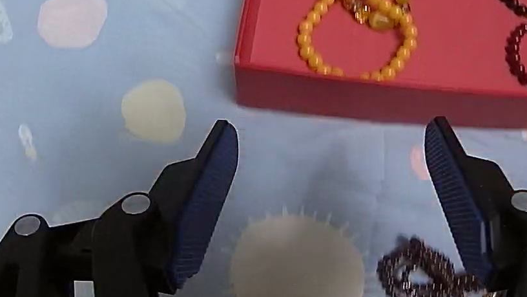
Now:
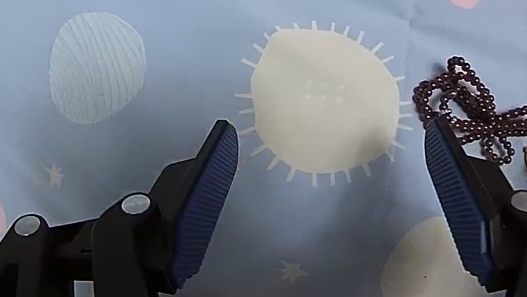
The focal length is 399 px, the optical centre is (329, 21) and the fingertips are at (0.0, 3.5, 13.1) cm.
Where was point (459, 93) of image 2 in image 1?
[421, 263]
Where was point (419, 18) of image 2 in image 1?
[385, 193]
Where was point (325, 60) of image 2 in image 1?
[295, 244]
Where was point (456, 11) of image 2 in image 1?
[421, 184]
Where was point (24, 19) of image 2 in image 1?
[20, 201]
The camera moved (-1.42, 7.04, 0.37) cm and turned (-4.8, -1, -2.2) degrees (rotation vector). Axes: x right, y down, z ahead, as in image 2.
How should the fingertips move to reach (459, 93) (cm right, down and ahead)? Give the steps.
Match in image 1: (421, 263)
Lens distortion: too large to triangulate
Depth by eye ≈ 16.2 cm
Right of the camera ≈ 5.6 cm
Down from the camera ≈ 3.1 cm
Offset = (right, down, depth) - fingertips = (5.6, 3.1, 16.2) - (0.0, 3.5, 13.1) = (5.6, -0.4, 3.1) cm
Between the fingers? no
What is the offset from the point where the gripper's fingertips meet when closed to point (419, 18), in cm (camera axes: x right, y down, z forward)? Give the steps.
Match in image 1: (385, 193)
Lens distortion: too large to triangulate
Depth by eye ≈ 17.9 cm
Right of the camera = (x - centre x) · depth / focal length = (419 - 329) · 17.9 / 399 = 4.0 cm
Down from the camera = (y - centre y) · depth / focal length = (18 - 21) · 17.9 / 399 = -0.1 cm
Offset = (right, down, depth) - fingertips = (4.0, -0.1, 17.9) - (0.0, 3.5, 13.1) = (4.0, -3.6, 4.8) cm
Between the fingers? no
